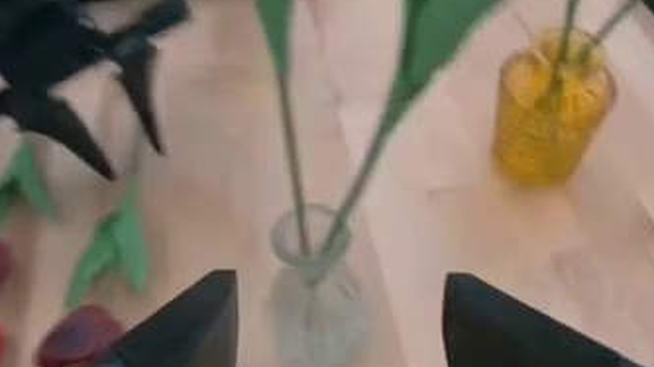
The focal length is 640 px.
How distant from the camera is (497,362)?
0.279ft

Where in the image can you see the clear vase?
(313, 301)

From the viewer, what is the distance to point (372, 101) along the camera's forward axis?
1.720 ft

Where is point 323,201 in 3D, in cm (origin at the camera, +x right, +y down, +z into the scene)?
(-0.4, 1.3, 45.7)

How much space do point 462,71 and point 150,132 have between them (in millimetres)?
265

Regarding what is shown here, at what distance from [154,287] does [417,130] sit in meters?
0.231

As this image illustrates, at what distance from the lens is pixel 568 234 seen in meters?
0.432

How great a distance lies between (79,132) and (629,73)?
0.438m

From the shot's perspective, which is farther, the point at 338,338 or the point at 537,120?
the point at 537,120

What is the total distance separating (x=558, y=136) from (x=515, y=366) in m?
0.374

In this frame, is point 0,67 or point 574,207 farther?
point 574,207

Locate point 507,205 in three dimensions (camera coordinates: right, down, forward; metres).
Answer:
(0.125, 0.015, 0.449)

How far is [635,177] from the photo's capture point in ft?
1.516

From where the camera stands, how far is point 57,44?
1.228ft

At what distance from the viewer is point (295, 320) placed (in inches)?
14.34

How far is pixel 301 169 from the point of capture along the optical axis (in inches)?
18.79

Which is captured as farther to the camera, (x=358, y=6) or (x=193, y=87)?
(x=358, y=6)

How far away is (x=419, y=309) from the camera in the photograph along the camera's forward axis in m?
0.399
